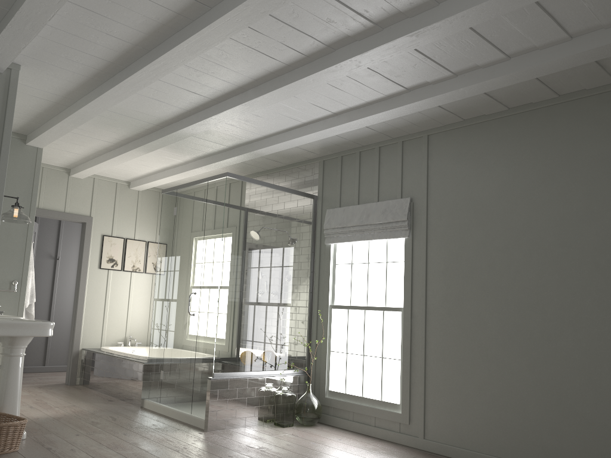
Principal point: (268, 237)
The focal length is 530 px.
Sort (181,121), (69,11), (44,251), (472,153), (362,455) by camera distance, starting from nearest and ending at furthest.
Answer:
1. (69,11)
2. (362,455)
3. (472,153)
4. (181,121)
5. (44,251)

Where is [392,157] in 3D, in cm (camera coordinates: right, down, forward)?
(119, -76, 505)

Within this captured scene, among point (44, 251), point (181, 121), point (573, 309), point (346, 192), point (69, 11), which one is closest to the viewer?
point (69, 11)

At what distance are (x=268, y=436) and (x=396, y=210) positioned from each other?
7.63 feet

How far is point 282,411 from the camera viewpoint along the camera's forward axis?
4979mm

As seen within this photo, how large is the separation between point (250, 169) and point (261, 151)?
43.5 inches

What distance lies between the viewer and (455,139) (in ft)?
15.0

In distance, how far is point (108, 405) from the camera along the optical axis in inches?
219

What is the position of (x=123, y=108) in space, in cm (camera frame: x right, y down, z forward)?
(-129, -114, 467)

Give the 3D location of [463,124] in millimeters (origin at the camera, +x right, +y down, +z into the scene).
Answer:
(1670, -965, 4506)

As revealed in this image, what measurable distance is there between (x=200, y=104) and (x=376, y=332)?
8.56 feet

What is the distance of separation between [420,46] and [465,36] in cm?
30

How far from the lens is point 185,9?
10.0 feet

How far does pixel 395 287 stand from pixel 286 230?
1.27 meters

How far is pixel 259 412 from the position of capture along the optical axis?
5.01m

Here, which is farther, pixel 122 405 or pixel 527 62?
pixel 122 405

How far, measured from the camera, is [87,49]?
3.61m

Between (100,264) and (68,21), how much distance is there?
170 inches

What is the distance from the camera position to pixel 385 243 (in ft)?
16.5

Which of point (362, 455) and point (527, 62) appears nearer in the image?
point (527, 62)

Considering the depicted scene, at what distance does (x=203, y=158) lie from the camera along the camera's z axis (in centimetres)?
609

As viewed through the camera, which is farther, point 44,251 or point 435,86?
point 44,251

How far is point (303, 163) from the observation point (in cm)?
597
